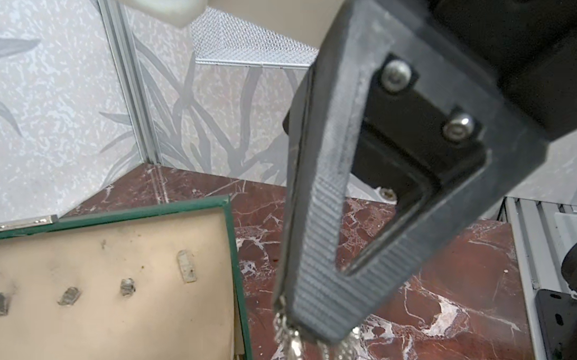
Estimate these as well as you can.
From the viewpoint of this photo, the surface at (85, 153) is 69 cm away.
From the viewpoint of this photo, the surface at (340, 163) is 9 cm away.
From the viewpoint of this photo, the surface at (560, 342) is 34 cm away.
From the viewpoint of this photo, the surface at (28, 246) is 21 cm away.
From the viewpoint of this photo, the surface at (76, 145) is 68 cm away.
From the viewpoint of this photo, the surface at (501, 226) is 53 cm away.
From the viewpoint of this photo, the surface at (58, 67) is 64 cm away.
